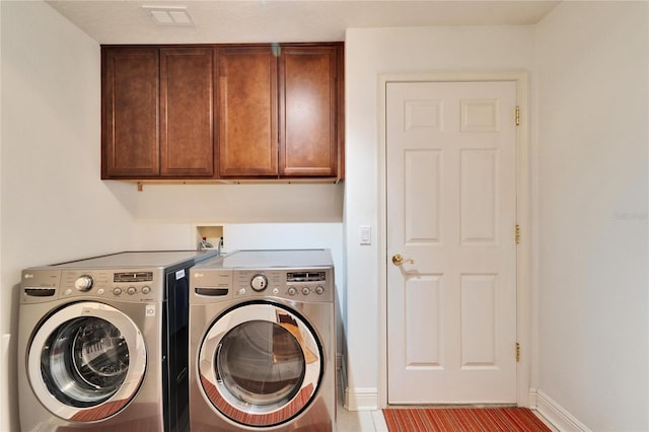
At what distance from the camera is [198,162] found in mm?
2102

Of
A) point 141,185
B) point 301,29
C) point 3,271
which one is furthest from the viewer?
point 141,185

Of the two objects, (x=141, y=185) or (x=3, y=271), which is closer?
(x=3, y=271)

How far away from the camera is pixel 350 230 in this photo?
1.96 meters

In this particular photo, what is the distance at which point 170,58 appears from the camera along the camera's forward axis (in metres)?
2.08

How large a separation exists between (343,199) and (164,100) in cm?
138

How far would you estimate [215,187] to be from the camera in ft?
7.88

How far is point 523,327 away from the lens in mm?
1942

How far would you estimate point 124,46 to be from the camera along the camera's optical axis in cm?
209

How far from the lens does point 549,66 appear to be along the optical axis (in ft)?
5.99

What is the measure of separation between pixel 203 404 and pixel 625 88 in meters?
2.44

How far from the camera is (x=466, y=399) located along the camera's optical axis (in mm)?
1966

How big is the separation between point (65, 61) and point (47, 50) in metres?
0.11

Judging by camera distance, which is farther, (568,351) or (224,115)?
(224,115)

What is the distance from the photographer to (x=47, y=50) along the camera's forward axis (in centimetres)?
173

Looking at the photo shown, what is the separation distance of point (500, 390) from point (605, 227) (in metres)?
1.17

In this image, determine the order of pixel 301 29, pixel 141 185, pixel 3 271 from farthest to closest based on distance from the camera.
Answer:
pixel 141 185, pixel 301 29, pixel 3 271

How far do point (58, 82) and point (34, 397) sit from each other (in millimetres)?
1669

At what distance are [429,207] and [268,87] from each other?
1299 mm

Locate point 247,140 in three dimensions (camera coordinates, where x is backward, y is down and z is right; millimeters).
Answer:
(-2082, -500, -506)

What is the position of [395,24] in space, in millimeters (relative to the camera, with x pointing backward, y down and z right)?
(-1909, -1159, 434)

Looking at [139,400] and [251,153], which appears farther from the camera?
[251,153]

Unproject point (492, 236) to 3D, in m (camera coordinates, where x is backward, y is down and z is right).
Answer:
(-1.96, 0.13, 1.05)
